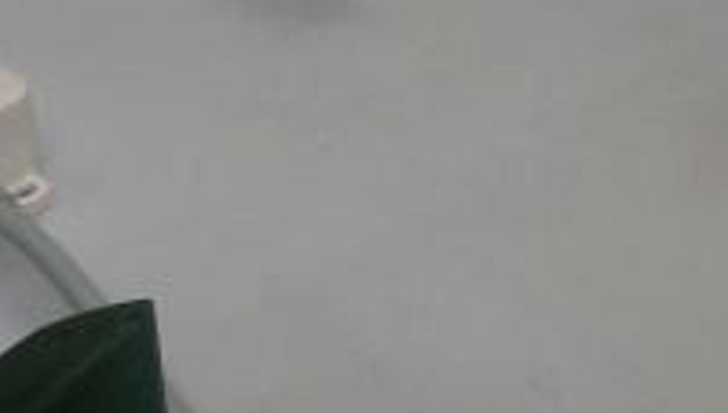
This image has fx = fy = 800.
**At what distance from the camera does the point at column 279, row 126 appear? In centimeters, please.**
Estimated at 28.3 cm.

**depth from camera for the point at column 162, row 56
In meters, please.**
Looks like 0.307 m.

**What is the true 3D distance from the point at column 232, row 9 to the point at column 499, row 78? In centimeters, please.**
Around 11.3 cm.

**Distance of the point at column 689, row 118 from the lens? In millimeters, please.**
Close to 332 mm.

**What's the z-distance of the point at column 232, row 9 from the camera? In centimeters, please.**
Estimated at 34.4 cm.

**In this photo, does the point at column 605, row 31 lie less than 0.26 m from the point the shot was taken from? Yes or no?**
no

